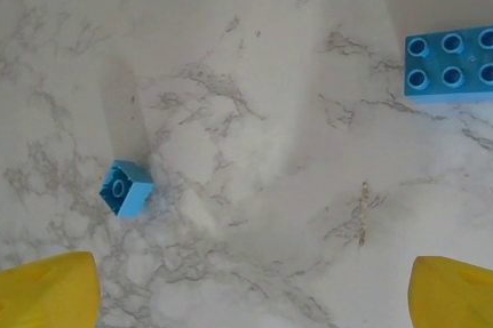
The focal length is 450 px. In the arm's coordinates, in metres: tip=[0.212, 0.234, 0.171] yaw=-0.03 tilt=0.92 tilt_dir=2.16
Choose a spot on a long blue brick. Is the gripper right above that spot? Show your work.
Long blue brick: at (480, 60)
Where the gripper would land: (456, 253)
Error right in the image ~ 0.025 m
Error up in the image ~ 0.085 m
Image right, in the arm's axes = (cos(yaw), sin(yaw)) = (cos(-0.03), sin(-0.03)) = (1.000, -0.030)
Image up, in the arm's axes = (-sin(yaw), cos(yaw)) = (0.030, 1.000)
Move = error right * image right + error up * image up = 0.025 * (1.000, -0.030) + 0.085 * (0.030, 1.000) = (0.028, 0.084) m
New position = tip + move = (0.212, 0.234) + (0.028, 0.084) = (0.240, 0.318) m
Length of the move = sqrt(0.028**2 + 0.084**2) = 0.089 m
Lined up (within 0.02 m)? 0.089 >= 0.02, so no
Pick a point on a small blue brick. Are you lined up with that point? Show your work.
Small blue brick: at (126, 190)
Where the gripper would land: (456, 253)
Error right in the image ~ -0.219 m
Error up in the image ~ 0.038 m
Image right, in the arm's axes = (cos(yaw), sin(yaw)) = (cos(-0.03), sin(-0.03)) = (1.000, -0.030)
Image up, in the arm's axes = (-sin(yaw), cos(yaw)) = (0.030, 1.000)
Move = error right * image right + error up * image up = -0.219 * (1.000, -0.030) + 0.038 * (0.030, 1.000) = (-0.218, 0.045) m
New position = tip + move = (0.212, 0.234) + (-0.218, 0.045) = (-0.006, 0.279) m
Length of the move = sqrt((-0.218)**2 + 0.045**2) = 0.223 m
Lined up (within 0.02 m)? 0.223 >= 0.02, so no
